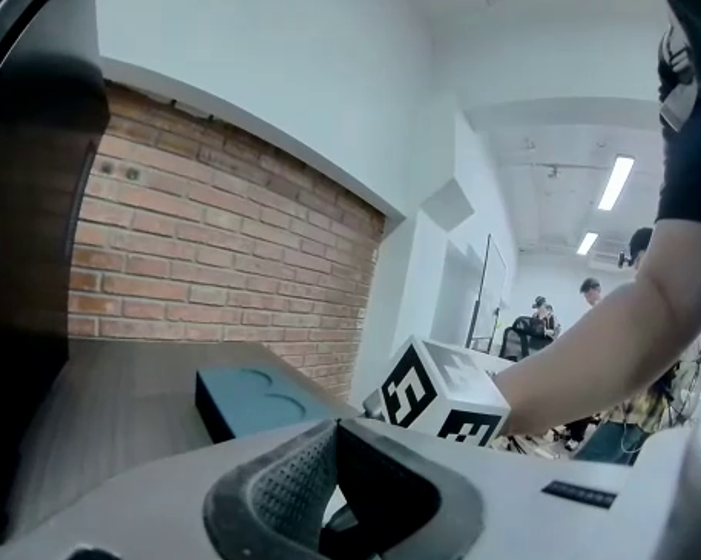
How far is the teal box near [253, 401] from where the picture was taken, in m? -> Around 0.280 m
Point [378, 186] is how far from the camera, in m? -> Around 0.954 m
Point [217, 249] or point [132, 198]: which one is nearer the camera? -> Point [132, 198]
